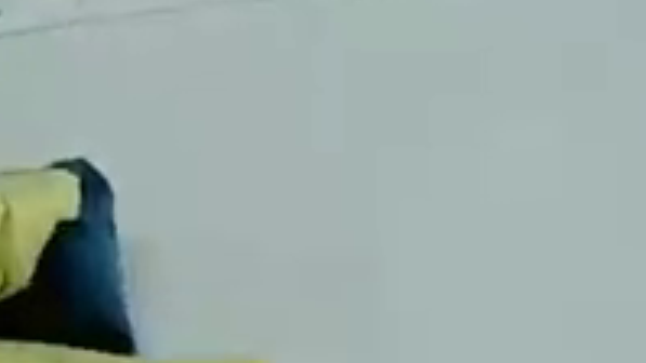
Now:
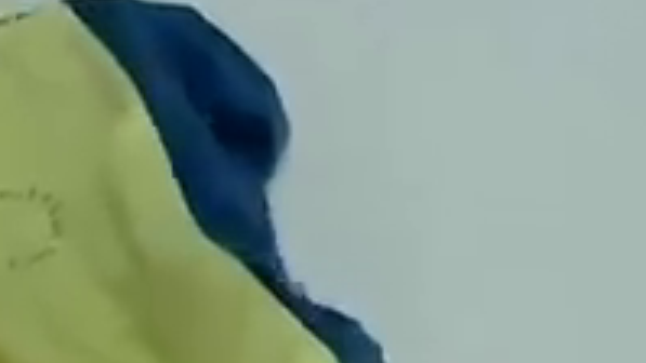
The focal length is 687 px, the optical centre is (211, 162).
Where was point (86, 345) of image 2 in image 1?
out of view
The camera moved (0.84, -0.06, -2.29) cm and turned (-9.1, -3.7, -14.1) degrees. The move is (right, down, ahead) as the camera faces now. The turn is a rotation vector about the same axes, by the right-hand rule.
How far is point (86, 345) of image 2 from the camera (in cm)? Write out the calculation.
In image 1: out of view, so can't triangulate
Depth by eye ≈ 14.6 cm
